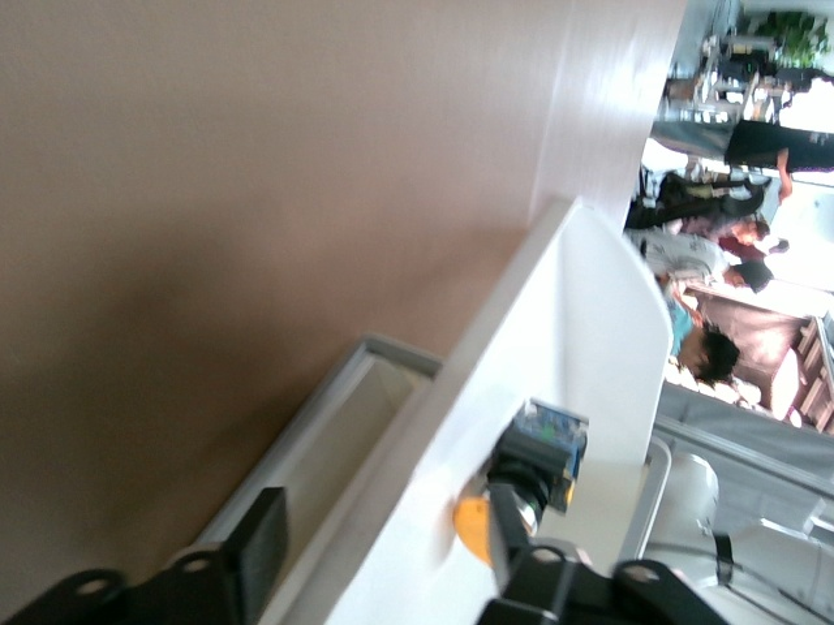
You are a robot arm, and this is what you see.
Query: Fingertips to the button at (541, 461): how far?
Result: 10.2 centimeters.
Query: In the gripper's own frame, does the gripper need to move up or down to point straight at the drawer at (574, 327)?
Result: Up.
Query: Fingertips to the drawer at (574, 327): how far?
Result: 17.3 centimeters.
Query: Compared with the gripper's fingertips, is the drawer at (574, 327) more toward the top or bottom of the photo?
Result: Top.
